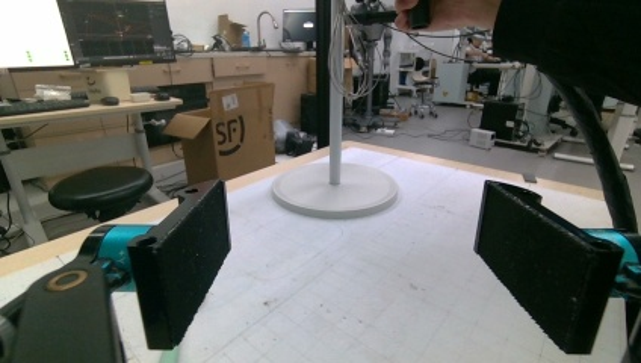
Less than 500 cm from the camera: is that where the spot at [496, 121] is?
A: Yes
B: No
A
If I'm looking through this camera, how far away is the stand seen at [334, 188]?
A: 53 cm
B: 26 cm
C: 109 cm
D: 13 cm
A
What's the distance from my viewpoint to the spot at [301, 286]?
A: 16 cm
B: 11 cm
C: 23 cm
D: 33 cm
D
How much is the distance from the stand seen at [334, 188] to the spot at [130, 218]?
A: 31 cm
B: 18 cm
A
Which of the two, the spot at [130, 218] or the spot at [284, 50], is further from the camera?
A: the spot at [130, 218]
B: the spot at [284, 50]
B
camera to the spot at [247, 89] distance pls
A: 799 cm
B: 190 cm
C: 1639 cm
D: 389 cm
B
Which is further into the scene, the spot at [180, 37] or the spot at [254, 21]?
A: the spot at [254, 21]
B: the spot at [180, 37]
A
